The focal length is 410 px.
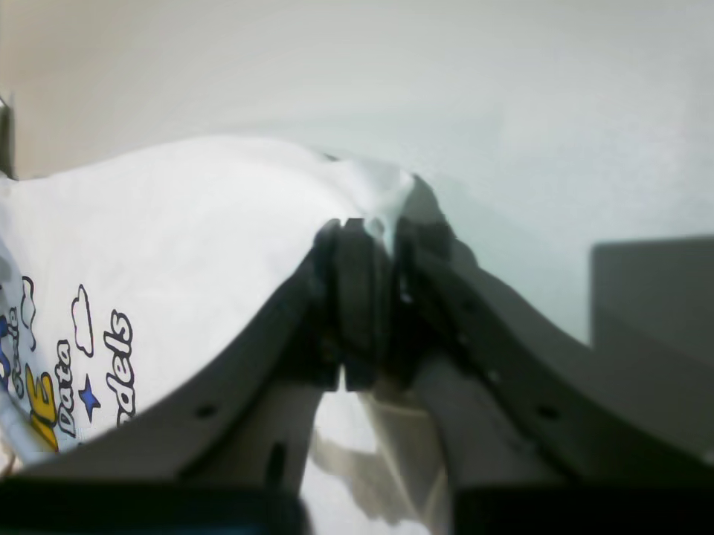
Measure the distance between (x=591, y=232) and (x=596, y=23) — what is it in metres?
0.046

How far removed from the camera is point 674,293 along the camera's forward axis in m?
0.083

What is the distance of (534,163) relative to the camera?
3.85 inches

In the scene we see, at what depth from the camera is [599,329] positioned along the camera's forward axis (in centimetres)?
9.3

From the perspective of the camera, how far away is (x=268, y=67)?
149 mm

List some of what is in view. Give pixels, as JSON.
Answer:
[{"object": "t-shirt", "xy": [169, 245]}]

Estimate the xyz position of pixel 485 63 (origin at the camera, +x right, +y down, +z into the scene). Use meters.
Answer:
(0.033, -0.053, 0.102)

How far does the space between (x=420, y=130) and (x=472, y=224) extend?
0.031 m

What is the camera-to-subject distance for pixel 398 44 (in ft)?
0.384

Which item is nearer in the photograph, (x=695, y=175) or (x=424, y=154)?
(x=695, y=175)

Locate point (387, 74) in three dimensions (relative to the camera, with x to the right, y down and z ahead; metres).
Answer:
(0.009, -0.057, 0.120)

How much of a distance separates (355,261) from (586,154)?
0.060m

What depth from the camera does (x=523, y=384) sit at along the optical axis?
0.200 feet

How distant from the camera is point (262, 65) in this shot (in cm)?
15.0

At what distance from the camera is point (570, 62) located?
0.293 feet

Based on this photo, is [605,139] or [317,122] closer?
[605,139]

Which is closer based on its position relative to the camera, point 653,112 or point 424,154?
point 653,112

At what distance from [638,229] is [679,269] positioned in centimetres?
1.2
